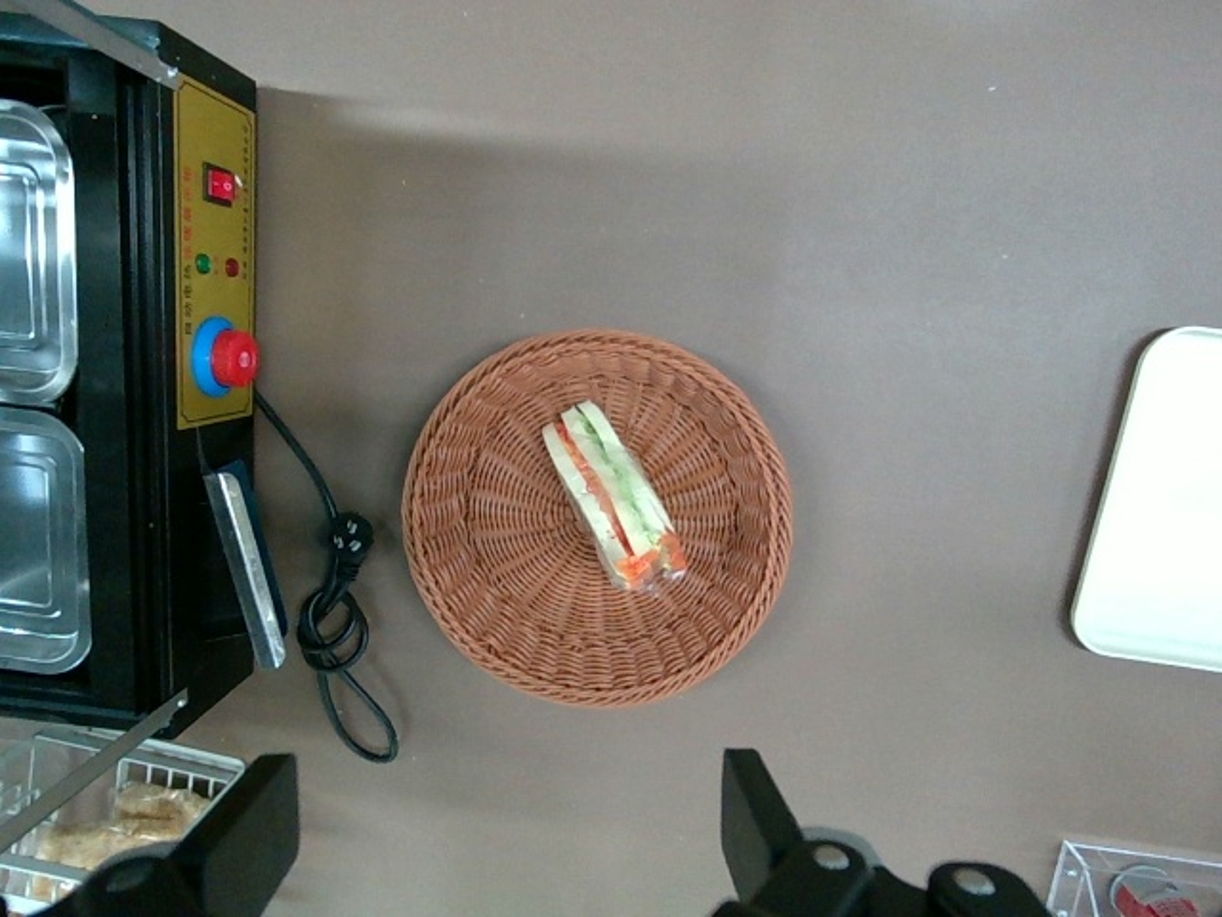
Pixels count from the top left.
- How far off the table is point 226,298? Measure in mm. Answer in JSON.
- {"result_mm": 58}
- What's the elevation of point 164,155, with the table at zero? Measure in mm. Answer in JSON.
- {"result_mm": 132}
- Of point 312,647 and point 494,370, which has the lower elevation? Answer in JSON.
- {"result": "point 312,647"}
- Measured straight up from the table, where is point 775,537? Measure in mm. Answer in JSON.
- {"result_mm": 56}
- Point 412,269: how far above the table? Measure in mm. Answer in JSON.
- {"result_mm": 0}
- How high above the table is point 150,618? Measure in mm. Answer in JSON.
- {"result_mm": 138}
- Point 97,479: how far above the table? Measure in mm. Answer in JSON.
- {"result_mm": 147}
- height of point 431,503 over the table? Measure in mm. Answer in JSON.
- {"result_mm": 39}
